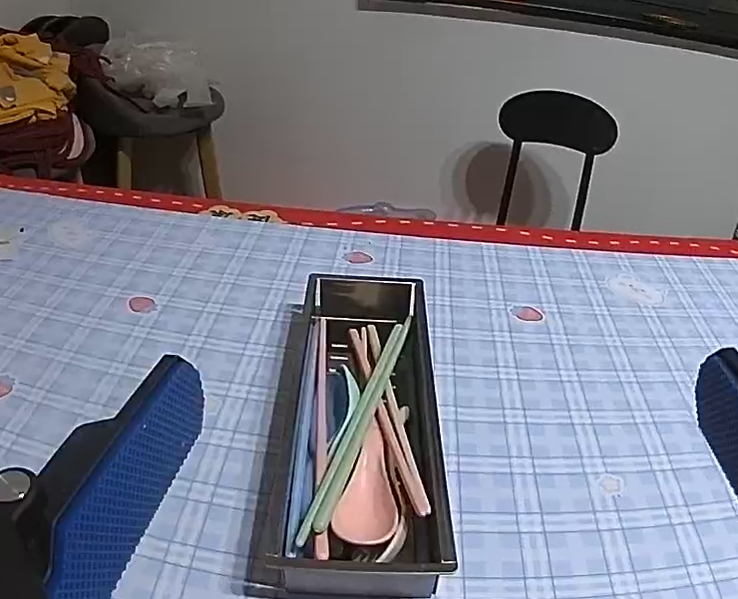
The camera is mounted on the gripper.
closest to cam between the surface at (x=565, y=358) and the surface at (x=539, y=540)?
The surface at (x=539, y=540)
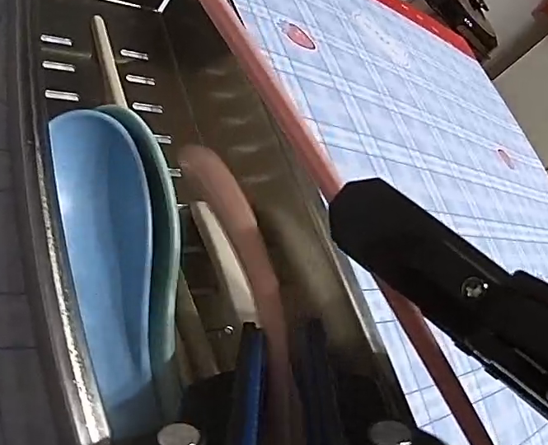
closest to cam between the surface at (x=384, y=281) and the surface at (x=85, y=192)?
The surface at (x=384, y=281)
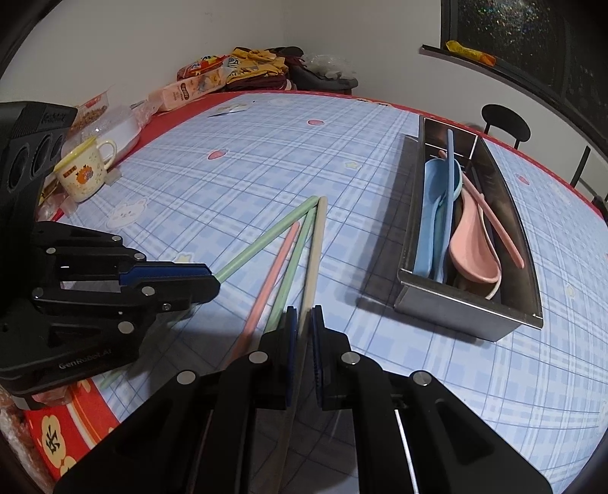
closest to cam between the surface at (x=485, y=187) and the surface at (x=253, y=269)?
The surface at (x=253, y=269)
